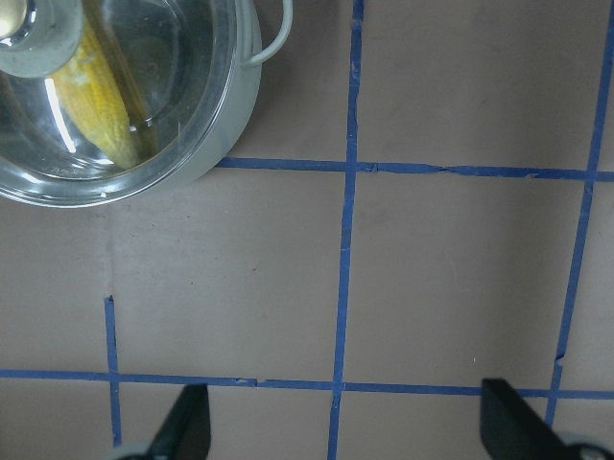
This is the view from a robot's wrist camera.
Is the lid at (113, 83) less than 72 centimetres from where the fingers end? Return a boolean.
true
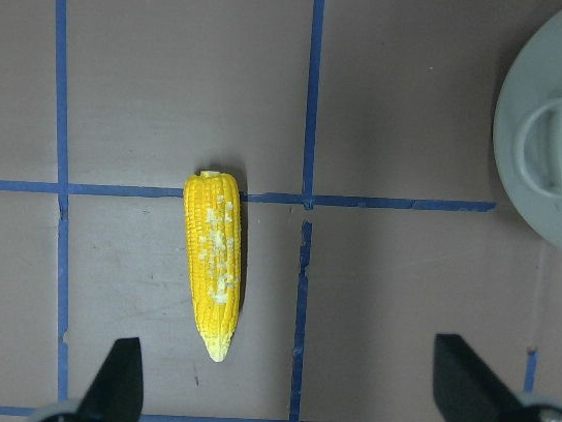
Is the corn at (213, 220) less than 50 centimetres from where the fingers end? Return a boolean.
true
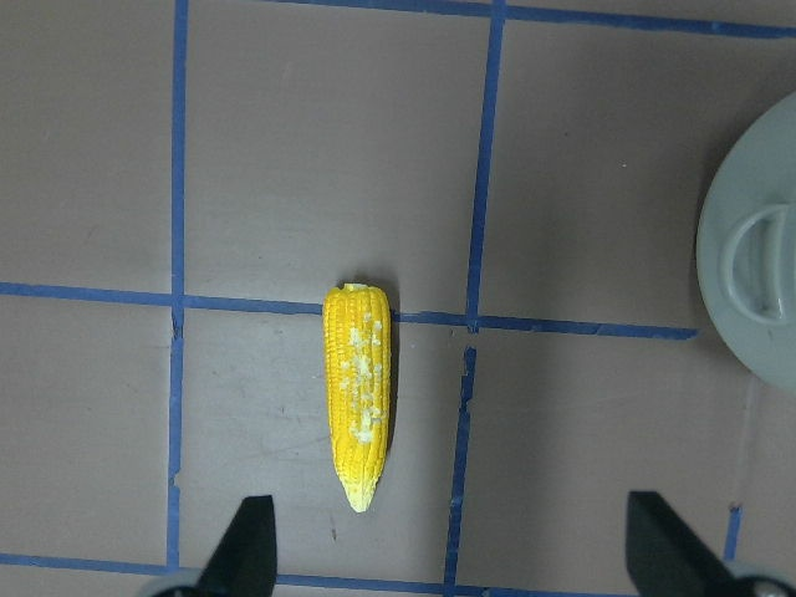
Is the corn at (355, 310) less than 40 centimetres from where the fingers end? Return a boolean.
true
